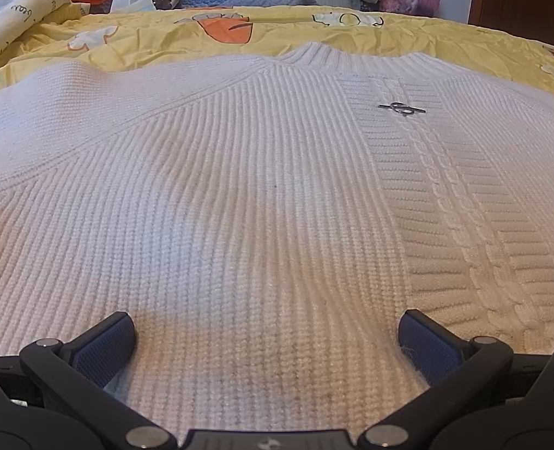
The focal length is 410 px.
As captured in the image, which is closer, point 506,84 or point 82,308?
point 82,308

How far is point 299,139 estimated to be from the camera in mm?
247

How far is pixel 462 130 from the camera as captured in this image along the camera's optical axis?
0.272m

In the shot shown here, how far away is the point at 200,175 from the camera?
0.675ft

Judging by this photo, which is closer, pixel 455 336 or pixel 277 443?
pixel 277 443

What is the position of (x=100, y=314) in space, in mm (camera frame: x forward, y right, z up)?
(141, -66, -34)

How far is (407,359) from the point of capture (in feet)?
0.423

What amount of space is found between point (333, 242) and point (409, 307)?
4.4 centimetres

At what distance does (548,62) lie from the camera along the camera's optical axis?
0.474 m

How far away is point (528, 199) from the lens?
8.24 inches

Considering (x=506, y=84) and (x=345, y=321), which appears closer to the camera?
(x=345, y=321)

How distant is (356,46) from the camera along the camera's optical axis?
41.3 cm

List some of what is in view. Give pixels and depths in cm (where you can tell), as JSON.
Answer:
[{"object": "small metal pin", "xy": [402, 108], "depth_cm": 29.4}, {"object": "yellow bedspread", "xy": [464, 36]}, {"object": "white knit sweater", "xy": [229, 194], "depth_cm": 19.5}]

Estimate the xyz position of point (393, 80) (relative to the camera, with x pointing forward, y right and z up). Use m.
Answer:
(0.330, 0.102, 0.125)

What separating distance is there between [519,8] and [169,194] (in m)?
2.423

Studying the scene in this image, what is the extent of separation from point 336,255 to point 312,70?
0.217 meters

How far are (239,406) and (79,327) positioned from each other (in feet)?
0.221

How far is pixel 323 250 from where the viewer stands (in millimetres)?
172
